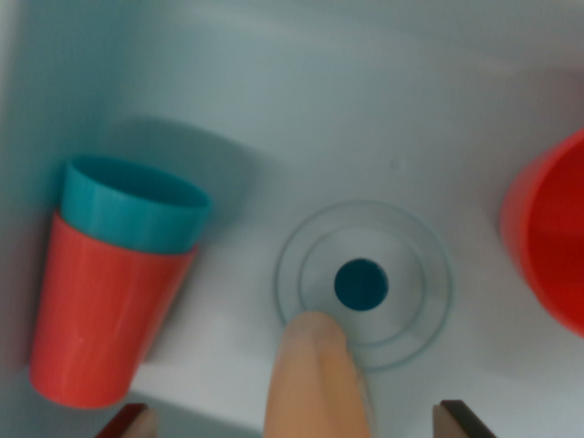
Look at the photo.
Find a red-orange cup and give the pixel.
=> <100, 315>
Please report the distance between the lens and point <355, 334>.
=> The depth is 19.1 cm.
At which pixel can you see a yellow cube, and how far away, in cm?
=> This image doesn't seem to have a yellow cube in it.
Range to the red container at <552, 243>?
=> Approximately 17.7 cm.
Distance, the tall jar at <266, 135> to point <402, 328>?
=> I don't see any tall jar in this image.
